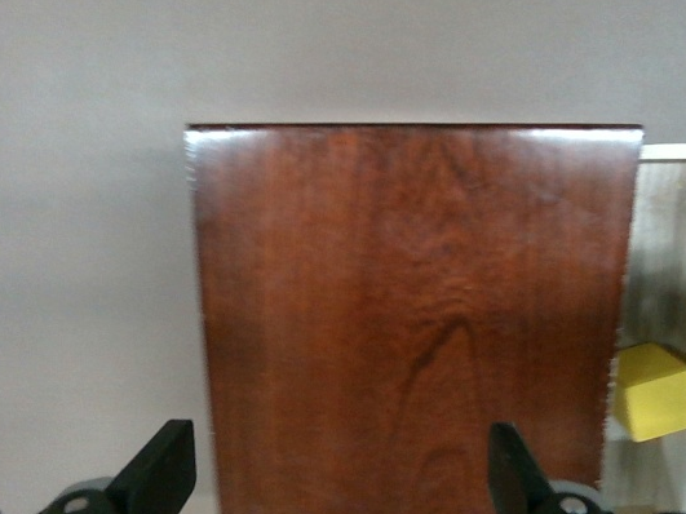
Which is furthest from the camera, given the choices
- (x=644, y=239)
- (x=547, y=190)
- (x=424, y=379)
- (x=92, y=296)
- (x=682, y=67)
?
(x=92, y=296)

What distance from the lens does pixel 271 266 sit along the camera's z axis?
300 mm

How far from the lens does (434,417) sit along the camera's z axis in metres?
0.32

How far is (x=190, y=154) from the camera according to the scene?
0.29m

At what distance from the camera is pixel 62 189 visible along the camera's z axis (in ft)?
1.69

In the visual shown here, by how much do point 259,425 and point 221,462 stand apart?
3.8 centimetres

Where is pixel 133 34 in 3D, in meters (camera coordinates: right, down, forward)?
(-0.195, -0.208, 0.478)

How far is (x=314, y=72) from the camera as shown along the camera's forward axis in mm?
475

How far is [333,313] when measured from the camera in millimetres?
304

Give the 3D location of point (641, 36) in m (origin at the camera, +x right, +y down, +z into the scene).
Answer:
(0.281, -0.207, 0.452)

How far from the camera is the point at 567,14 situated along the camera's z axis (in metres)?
0.45

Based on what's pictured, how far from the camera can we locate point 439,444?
0.32 metres

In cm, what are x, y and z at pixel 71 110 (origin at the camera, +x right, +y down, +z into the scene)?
(-26.1, -14.1, 49.6)

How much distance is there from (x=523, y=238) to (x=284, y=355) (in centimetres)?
16.1

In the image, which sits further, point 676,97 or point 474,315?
point 676,97

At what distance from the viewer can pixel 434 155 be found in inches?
11.03

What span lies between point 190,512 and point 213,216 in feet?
1.47

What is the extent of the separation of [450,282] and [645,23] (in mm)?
355

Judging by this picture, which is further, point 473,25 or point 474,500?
point 473,25

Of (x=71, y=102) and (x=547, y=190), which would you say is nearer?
(x=547, y=190)

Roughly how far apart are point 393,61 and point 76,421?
0.51 m

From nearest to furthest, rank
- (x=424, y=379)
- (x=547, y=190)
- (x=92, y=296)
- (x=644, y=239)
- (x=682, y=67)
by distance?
(x=547, y=190), (x=424, y=379), (x=644, y=239), (x=682, y=67), (x=92, y=296)

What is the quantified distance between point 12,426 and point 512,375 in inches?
21.98
